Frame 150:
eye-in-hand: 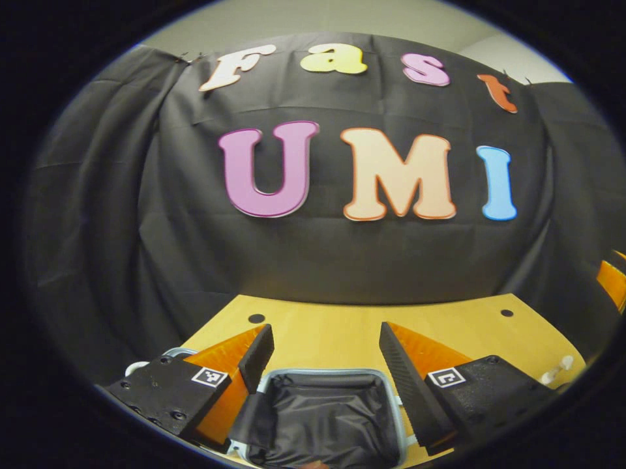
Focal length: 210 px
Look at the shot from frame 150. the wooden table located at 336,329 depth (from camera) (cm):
50.9
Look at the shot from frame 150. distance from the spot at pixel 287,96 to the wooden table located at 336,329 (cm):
77.8
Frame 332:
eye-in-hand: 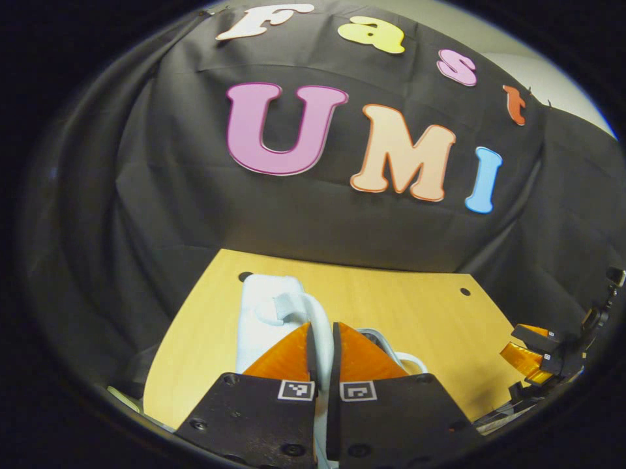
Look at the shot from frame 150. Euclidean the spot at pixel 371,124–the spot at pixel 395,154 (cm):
11.9
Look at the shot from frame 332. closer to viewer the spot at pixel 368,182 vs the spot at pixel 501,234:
spot at pixel 368,182
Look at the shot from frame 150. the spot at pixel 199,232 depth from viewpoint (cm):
64.9
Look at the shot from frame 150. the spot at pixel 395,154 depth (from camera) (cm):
49.5
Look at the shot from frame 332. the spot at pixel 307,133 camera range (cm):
48.0
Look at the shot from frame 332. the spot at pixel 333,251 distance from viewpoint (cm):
69.9
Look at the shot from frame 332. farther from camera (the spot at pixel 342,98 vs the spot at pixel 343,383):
spot at pixel 342,98
